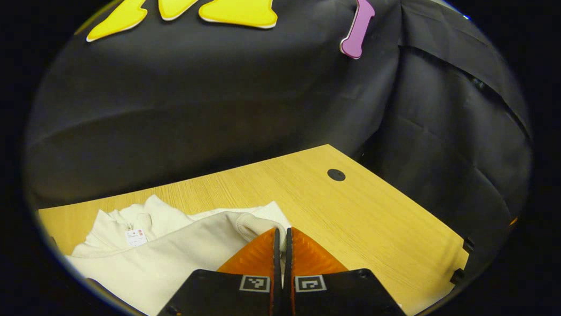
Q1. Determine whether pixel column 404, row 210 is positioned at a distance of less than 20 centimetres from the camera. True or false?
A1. False

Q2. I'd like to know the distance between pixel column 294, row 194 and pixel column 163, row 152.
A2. Close to 26.6 centimetres.

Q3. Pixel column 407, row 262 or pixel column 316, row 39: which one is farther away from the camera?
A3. It would be pixel column 316, row 39.

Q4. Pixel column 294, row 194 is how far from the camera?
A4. Depth: 32.9 centimetres.

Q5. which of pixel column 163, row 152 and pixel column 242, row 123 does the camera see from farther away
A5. It's pixel column 242, row 123.

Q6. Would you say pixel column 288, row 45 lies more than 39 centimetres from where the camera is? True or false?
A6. False

